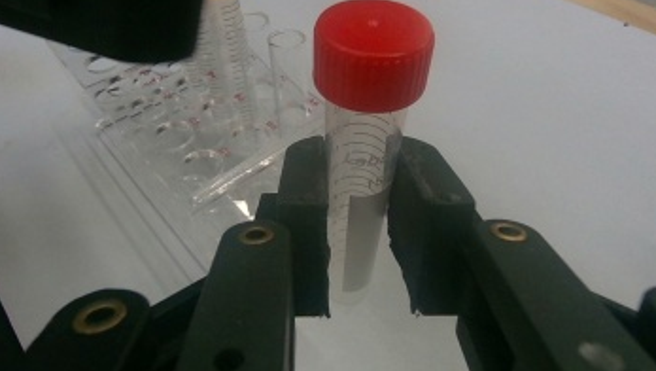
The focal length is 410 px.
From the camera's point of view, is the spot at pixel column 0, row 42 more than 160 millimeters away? yep
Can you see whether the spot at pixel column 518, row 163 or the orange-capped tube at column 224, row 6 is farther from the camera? the spot at pixel column 518, row 163
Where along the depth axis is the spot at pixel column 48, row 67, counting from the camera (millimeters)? 319 millimeters
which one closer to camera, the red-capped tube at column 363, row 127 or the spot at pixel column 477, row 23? the red-capped tube at column 363, row 127
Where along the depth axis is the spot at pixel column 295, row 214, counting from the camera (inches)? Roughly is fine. 3 inches
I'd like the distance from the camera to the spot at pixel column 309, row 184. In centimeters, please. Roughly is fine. 8 centimeters
